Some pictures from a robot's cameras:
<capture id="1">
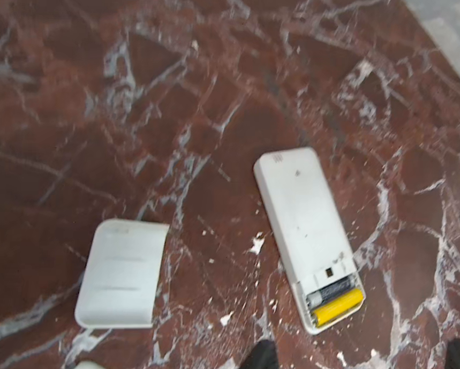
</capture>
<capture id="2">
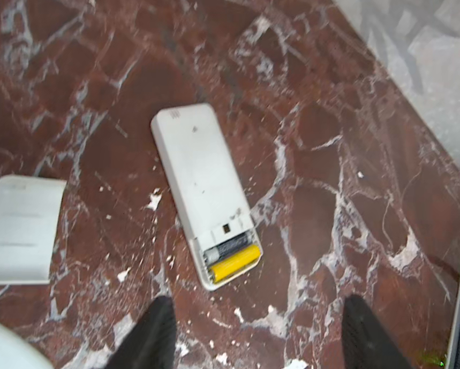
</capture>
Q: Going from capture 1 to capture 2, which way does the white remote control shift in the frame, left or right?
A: Left.
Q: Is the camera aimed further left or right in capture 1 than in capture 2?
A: Left.
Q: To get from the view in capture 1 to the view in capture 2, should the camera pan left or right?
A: Right.
